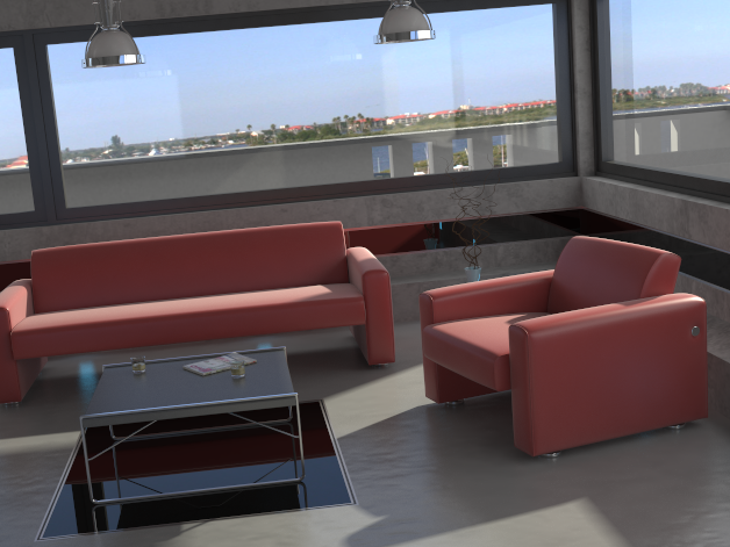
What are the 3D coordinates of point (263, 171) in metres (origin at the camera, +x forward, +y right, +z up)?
(8.18, -0.81, 0.81)

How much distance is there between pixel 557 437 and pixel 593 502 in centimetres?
52

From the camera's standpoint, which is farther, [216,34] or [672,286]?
[216,34]

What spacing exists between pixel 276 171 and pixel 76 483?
3.70 m

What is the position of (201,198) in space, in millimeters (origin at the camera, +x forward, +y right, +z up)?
(8095, -1292, 597)

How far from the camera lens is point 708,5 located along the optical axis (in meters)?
6.39

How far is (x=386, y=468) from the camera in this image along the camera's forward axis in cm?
500

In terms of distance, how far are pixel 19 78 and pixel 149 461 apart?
3.78 m

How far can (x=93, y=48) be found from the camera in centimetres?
611

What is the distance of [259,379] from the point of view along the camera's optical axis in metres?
5.17

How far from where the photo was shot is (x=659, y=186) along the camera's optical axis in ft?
23.5

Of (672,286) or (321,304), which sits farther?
(321,304)

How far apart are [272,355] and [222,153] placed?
293cm

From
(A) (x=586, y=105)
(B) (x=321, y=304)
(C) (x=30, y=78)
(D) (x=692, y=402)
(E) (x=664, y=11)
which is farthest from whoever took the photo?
(A) (x=586, y=105)

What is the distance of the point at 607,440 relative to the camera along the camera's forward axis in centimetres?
517

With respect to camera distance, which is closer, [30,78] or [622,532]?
[622,532]

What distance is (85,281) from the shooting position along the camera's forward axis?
280 inches

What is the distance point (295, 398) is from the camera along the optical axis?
15.8 feet

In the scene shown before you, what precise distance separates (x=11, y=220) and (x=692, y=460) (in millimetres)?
5417

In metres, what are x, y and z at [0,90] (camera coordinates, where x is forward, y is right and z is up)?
(7.80, -2.80, 1.41)

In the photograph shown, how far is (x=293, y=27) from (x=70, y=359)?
308 cm

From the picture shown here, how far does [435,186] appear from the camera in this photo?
8311mm

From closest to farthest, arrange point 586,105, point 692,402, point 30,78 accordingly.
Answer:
point 692,402 < point 30,78 < point 586,105
